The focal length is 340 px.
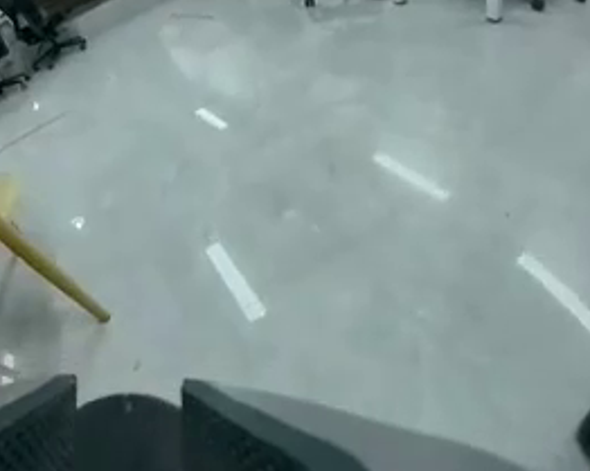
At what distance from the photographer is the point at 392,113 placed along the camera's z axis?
94.0 centimetres

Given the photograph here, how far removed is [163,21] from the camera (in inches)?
95.73

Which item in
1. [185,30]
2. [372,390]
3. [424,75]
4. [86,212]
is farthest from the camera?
[185,30]

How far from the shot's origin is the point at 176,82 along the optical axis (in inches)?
53.83

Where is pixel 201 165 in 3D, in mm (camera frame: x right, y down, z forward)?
(-244, -192, 905)

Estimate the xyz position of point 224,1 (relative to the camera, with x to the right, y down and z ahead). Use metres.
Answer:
(-0.398, -1.822, 2.356)

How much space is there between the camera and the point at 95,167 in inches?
39.33

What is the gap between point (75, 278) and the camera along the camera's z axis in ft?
2.222

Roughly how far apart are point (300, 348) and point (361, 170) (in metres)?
0.431

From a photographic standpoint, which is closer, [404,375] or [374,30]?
[404,375]

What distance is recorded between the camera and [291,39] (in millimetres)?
1445

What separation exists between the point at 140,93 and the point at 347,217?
1180mm

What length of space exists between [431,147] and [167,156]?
2.298 feet

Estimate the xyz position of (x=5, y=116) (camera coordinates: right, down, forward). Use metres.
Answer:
(-1.992, -0.908, 1.752)

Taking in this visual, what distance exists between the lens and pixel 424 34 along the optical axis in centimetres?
126.7

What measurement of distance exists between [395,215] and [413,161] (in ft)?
0.557

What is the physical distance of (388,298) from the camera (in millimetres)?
597

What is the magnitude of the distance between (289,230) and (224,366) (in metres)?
0.299

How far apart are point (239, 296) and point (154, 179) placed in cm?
48.3

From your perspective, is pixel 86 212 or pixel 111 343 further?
pixel 86 212

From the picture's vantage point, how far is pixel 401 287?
1.993 ft

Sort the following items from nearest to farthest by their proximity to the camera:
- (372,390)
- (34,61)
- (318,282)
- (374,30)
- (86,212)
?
(372,390) < (318,282) < (86,212) < (374,30) < (34,61)

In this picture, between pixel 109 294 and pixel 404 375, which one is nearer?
pixel 404 375
